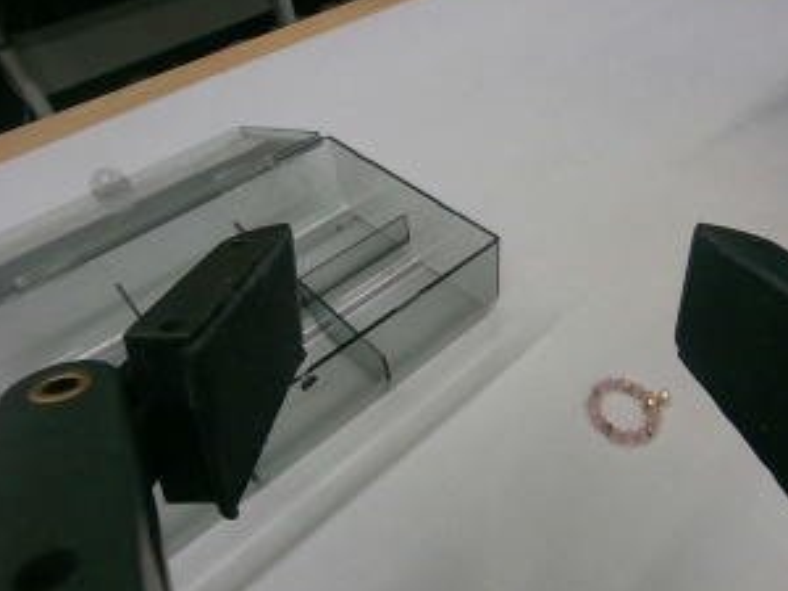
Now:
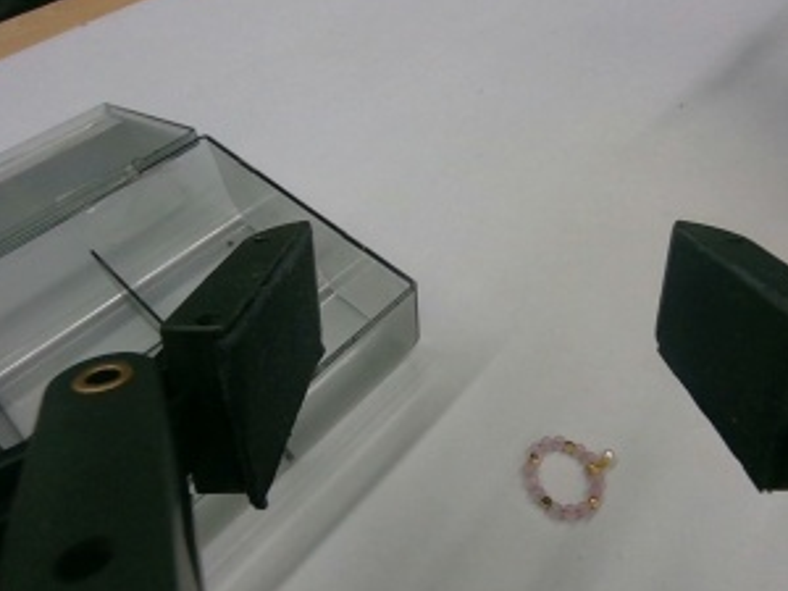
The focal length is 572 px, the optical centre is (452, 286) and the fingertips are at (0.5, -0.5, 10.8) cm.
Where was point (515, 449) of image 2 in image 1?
[581, 386]
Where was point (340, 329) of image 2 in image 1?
[414, 289]
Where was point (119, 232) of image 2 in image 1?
[259, 208]
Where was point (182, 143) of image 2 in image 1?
[308, 142]
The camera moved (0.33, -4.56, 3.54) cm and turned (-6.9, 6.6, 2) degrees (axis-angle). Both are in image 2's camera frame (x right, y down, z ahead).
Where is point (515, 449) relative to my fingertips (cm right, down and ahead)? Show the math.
Match in image 1: (581, 386)
Lens distortion: small
Without the rotation = (581, 386) rotated by (6.9, -6.6, -2) degrees = (514, 312)
Shift in y = 312 - 449 = -137 px
Pixels from centre = 312 - 286 = 26 px
Depth = (focal length * move down - pixels from centre * move ahead) / shift = (572 * (-4.56) - 26 * 3.54) / (-137) = (-2608.32 - 92.04) / (-137) = -2700.36 / (-137) = 19.7 cm
Right of the camera = (x - centre x) * depth / focal length = (515 - 452) * 19.7 / 572 = 2.2 cm
Down from the camera = (y - centre y) * depth / focal length = (449 - 286) * 19.7 / 572 = 5.6 cm
Offset = (right, down, depth) - fingertips = (2.2, 5.6, 19.7) - (0.5, -0.5, 10.8) = (1.7, 6.1, 8.9) cm
Between the fingers? no
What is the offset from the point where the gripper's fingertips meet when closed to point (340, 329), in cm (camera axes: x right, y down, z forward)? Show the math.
Match in image 1: (414, 289)
Lens distortion: small
Without the rotation = (414, 289) rotated by (6.9, -6.6, -2) degrees = (345, 222)
Shift in y = 222 - 329 = -107 px
Pixels from centre = 222 - 286 = -64 px
Depth = (focal length * move down - pixels from centre * move ahead) / shift = (572 * (-4.56) - (-64) * 3.54) / (-107) = (-2608.32 - (-226.56)) / (-107) = -2381.76 / (-107) = 22.3 cm
Right of the camera = (x - centre x) * depth / focal length = (340 - 452) * 22.3 / 572 = -4.4 cm
Down from the camera = (y - centre y) * depth / focal length = (329 - 286) * 22.3 / 572 = 1.7 cm
Offset = (right, down, depth) - fingertips = (-4.4, 1.7, 22.3) - (0.5, -0.5, 10.8) = (-4.9, 2.2, 11.5) cm
Between the fingers? no
